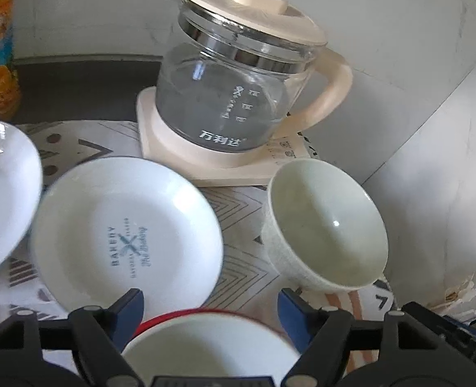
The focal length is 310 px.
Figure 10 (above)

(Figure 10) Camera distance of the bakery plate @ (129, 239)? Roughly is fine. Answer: About 28 cm
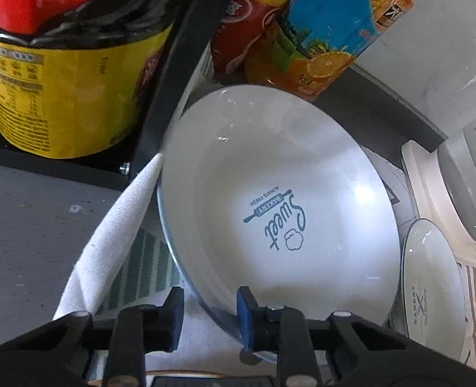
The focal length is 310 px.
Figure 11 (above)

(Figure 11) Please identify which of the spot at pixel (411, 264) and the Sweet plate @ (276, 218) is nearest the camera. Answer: The Sweet plate @ (276, 218)
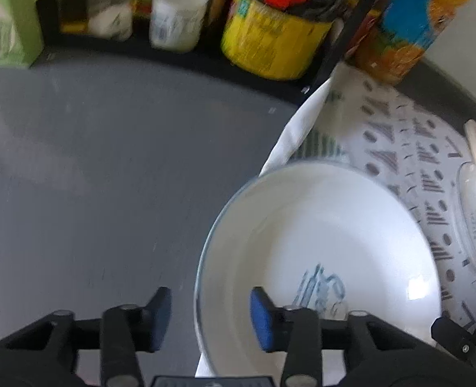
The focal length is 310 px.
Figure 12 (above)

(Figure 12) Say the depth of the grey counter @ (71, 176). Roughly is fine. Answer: About 23 cm
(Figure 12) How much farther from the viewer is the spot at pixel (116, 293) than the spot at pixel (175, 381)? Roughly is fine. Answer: About 14 cm
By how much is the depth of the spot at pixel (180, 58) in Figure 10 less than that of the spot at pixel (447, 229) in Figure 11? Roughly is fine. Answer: 6 cm
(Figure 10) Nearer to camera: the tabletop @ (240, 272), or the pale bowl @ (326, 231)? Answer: The tabletop
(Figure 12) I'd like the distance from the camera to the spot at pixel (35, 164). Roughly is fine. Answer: About 22 cm
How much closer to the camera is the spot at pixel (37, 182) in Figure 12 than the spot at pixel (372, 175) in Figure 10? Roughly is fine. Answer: 80 cm
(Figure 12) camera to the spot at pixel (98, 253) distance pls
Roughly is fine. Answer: About 21 cm
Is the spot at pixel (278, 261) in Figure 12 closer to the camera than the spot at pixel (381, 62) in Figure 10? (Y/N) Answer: Y
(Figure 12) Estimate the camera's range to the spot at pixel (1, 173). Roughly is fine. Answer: About 21 cm
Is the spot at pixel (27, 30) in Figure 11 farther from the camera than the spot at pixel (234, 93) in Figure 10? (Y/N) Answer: N
